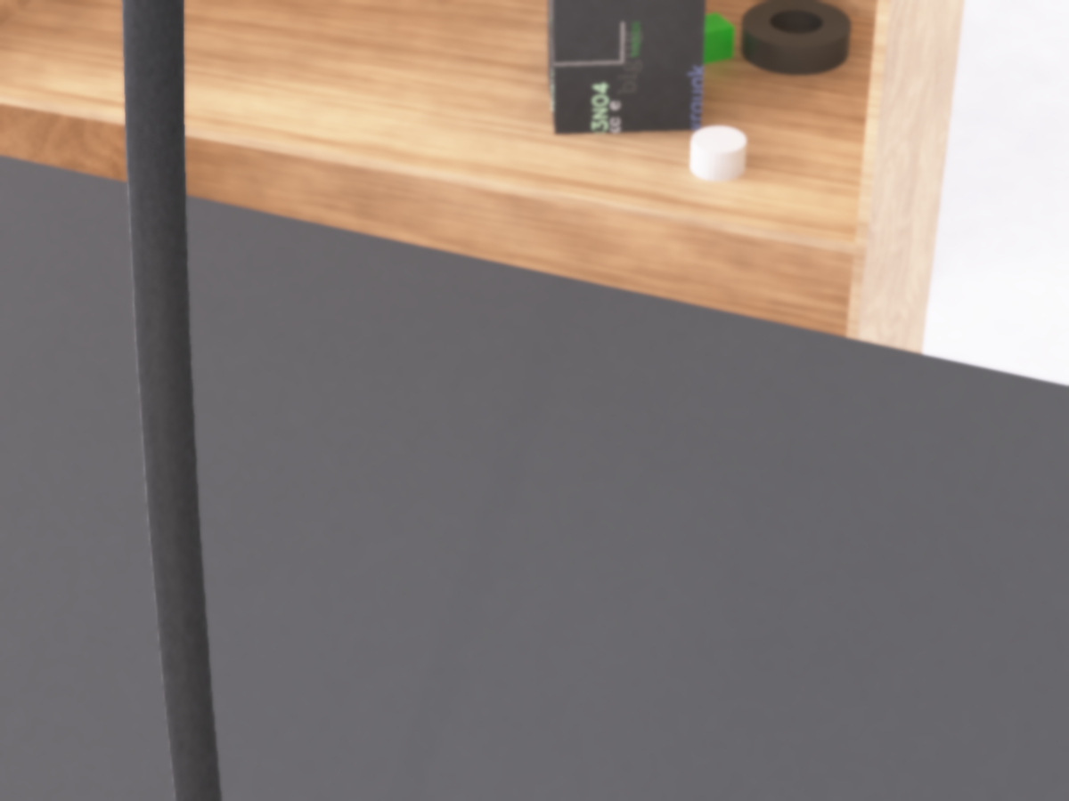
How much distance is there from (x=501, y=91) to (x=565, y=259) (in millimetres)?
276

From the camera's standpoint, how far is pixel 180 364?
1.081 feet

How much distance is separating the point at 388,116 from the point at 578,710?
658mm

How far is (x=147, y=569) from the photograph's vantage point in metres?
0.674

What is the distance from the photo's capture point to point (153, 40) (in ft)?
0.975

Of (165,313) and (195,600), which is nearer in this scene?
(165,313)

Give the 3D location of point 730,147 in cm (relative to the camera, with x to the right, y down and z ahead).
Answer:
(10.6, -13.8, 115.0)

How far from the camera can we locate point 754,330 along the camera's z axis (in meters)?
0.779

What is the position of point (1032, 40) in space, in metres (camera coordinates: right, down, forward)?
(0.635, -0.460, 2.696)

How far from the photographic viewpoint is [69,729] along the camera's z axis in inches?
24.26

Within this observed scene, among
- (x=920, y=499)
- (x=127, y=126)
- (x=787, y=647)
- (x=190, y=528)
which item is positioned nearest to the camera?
(x=127, y=126)

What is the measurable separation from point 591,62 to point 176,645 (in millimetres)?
848

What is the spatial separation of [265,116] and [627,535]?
1.983ft

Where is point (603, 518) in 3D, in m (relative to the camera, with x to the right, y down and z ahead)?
(0.023, 0.039, 0.692)

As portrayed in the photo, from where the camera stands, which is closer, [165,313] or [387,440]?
[165,313]

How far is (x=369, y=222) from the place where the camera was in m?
1.545

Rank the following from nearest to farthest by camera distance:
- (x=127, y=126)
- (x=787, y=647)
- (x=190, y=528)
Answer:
1. (x=127, y=126)
2. (x=190, y=528)
3. (x=787, y=647)

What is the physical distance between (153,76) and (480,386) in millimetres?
455

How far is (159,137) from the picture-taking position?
0.306 m

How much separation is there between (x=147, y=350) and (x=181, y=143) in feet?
0.117

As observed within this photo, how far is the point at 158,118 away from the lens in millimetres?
304

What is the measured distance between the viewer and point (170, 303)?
0.322 metres
